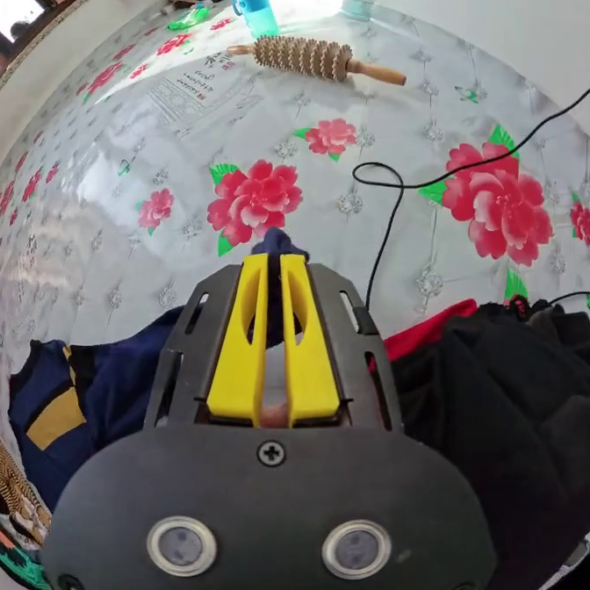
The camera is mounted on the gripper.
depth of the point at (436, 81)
30.2 centimeters.
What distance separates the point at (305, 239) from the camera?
30.7 centimeters.
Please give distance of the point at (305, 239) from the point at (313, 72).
31.3 centimeters.
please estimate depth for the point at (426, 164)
29.1 centimeters.
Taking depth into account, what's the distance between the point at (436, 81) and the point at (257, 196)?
40.0 centimeters.
